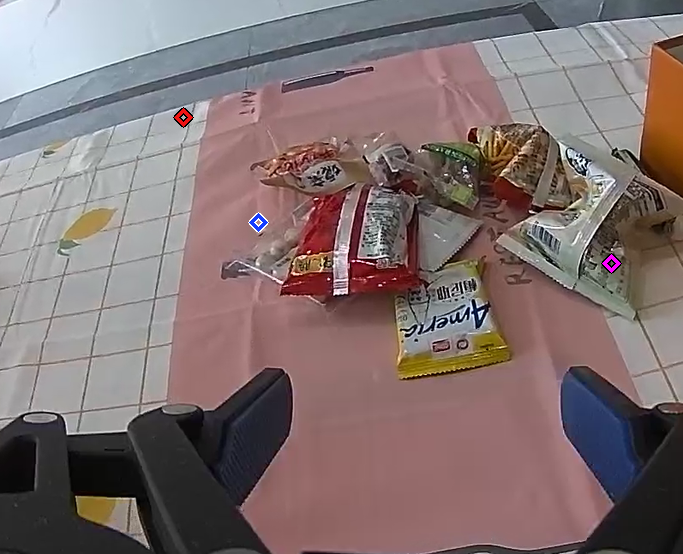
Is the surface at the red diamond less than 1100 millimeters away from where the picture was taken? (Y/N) Y
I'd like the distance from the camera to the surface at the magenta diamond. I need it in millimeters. around 377 millimeters
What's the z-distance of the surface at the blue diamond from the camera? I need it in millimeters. around 522 millimeters
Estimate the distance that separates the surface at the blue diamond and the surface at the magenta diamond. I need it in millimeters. around 281 millimeters
